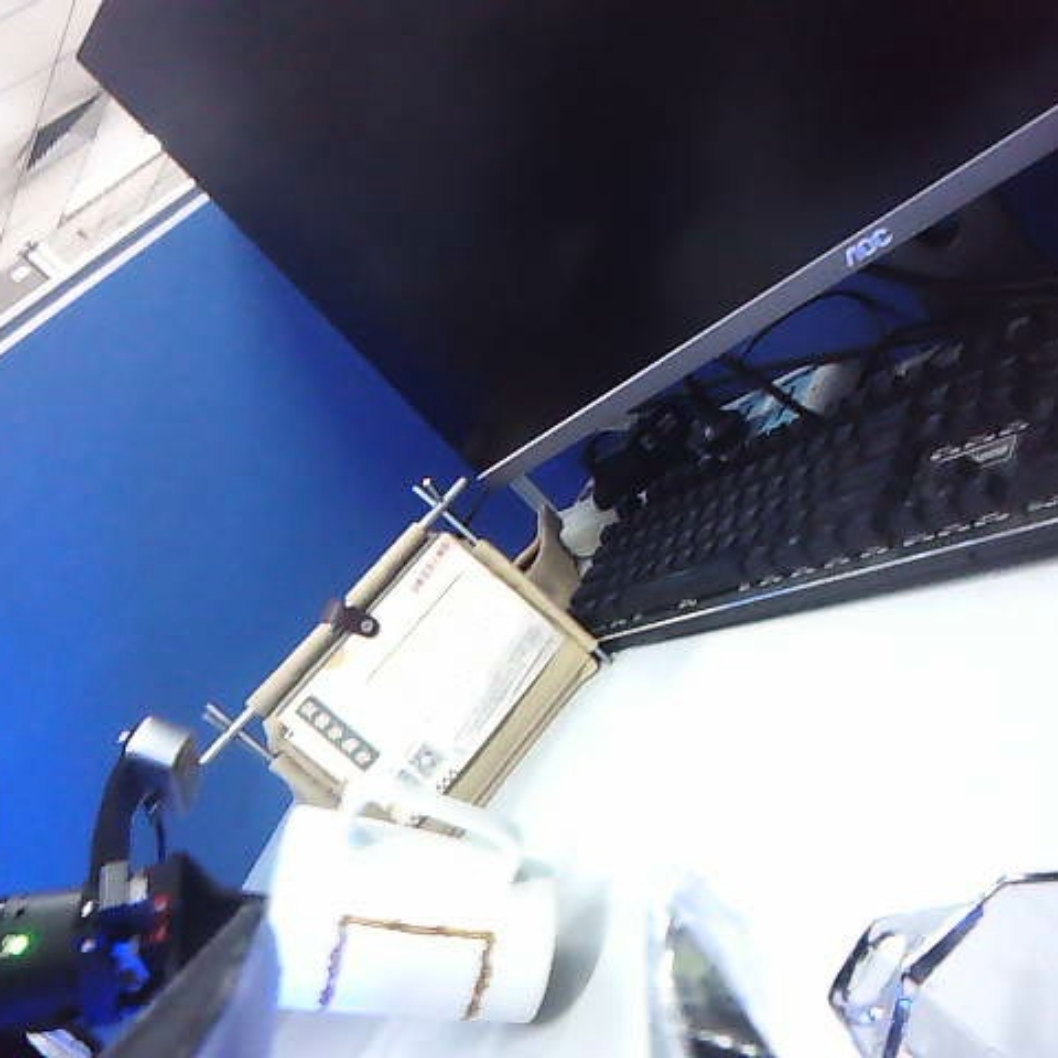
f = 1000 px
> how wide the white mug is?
Looks like 4.9 inches.
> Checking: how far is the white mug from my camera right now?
Maybe 16.5 inches.
